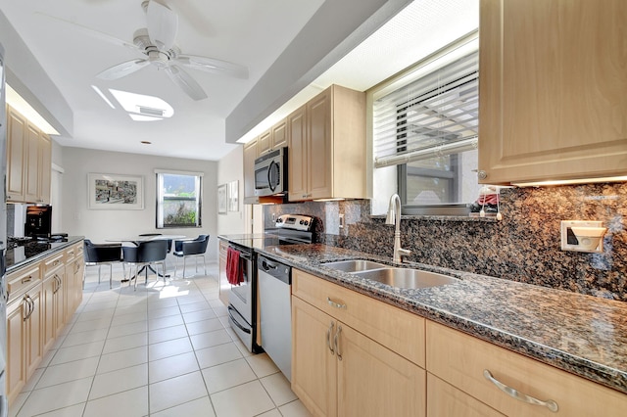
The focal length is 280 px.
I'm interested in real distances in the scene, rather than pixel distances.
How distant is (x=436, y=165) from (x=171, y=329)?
2894 millimetres

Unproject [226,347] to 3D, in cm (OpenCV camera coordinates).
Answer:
(-76, 123, 243)

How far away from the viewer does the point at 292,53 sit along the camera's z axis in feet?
6.83

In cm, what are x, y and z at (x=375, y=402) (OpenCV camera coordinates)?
(25, 78, 111)

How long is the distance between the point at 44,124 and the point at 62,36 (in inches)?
63.9

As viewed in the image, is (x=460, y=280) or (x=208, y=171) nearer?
(x=460, y=280)

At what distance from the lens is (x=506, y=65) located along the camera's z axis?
978mm

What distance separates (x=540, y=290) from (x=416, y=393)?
0.66 m

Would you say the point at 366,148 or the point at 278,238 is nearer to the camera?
the point at 366,148

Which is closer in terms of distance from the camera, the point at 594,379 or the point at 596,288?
the point at 594,379

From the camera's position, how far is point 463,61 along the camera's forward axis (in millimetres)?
1562

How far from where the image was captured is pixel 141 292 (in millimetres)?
4121

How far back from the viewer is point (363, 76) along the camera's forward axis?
6.38 feet

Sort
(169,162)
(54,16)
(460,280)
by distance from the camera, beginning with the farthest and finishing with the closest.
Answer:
1. (169,162)
2. (54,16)
3. (460,280)

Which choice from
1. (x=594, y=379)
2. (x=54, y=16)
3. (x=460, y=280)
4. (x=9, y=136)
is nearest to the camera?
(x=594, y=379)

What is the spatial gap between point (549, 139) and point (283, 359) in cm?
188

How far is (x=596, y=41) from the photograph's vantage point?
785mm

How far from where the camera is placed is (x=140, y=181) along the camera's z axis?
5777mm

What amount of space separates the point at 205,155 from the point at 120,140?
1538 millimetres

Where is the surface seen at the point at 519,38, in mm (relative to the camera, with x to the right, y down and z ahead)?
(708, -584, 949)

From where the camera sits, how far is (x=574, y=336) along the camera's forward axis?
70cm

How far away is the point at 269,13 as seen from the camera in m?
1.82

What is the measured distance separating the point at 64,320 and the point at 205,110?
106 inches
